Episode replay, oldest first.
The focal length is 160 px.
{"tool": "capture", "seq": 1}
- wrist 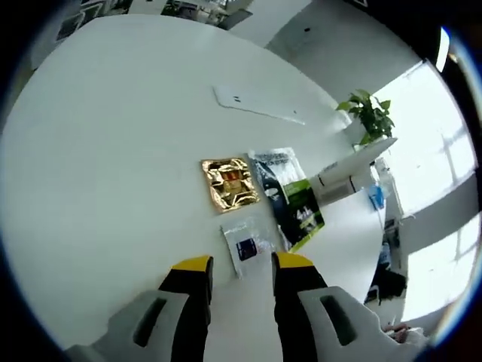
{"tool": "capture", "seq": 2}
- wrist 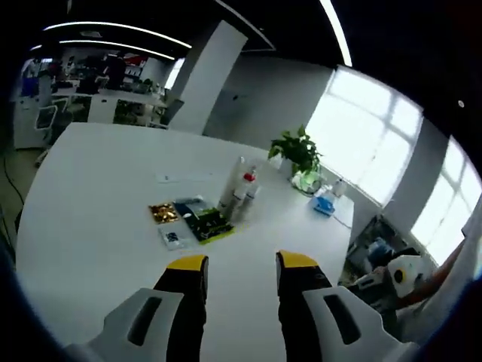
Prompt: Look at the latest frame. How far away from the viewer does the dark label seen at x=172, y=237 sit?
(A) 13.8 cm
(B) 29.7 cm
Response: (B)

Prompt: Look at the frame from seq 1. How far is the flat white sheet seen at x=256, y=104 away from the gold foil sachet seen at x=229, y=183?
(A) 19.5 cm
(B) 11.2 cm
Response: (A)

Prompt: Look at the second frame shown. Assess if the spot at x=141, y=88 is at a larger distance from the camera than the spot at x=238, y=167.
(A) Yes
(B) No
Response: (A)

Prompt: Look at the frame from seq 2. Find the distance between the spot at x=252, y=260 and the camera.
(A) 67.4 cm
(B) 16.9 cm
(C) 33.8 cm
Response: (C)

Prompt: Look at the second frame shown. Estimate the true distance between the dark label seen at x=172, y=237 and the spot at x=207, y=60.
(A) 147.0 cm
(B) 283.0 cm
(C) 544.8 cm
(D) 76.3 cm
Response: (B)

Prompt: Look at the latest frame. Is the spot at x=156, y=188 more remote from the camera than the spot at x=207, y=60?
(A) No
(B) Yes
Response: (A)

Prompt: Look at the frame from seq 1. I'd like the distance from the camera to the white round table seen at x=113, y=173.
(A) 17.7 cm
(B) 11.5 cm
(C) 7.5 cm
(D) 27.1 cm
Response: (B)

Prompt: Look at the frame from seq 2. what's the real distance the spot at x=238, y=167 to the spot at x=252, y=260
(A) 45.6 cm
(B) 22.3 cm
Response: (B)

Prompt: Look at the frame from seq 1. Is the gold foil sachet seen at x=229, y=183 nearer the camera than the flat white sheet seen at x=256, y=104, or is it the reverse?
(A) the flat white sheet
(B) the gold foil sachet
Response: (B)

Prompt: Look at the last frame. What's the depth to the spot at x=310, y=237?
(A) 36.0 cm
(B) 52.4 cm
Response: (B)

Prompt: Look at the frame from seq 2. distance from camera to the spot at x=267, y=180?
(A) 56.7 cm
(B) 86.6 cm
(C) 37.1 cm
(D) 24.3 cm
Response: (B)

